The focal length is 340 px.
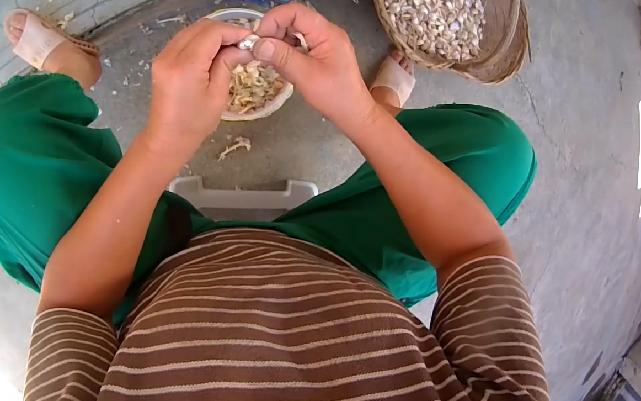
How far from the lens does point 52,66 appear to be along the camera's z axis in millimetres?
458

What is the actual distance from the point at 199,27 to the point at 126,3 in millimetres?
437

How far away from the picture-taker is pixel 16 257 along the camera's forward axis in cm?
24.4

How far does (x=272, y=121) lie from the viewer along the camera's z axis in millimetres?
786

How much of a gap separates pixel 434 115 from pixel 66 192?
1.470 ft

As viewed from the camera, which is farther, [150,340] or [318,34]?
[318,34]

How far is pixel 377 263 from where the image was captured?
0.442m

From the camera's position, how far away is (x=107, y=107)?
682mm

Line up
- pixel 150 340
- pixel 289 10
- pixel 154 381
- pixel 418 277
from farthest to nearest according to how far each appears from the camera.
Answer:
pixel 418 277
pixel 289 10
pixel 150 340
pixel 154 381

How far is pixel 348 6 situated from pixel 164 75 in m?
0.659

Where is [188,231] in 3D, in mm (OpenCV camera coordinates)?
(-164, 40, 406)

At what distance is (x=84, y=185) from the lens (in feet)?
0.938

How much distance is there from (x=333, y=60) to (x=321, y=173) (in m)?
0.597

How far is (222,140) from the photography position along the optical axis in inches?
30.12

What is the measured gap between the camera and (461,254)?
1.113ft

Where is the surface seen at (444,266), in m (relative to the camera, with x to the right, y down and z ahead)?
(0.140, 0.074, 0.361)

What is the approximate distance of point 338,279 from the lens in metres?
0.303

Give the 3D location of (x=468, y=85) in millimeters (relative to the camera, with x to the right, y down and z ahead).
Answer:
(430, -313, 862)

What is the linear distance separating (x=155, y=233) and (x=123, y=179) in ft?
0.554

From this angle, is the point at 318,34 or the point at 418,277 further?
the point at 418,277

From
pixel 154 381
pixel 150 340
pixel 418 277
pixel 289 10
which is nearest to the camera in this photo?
pixel 154 381

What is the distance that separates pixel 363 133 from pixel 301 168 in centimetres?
54.3
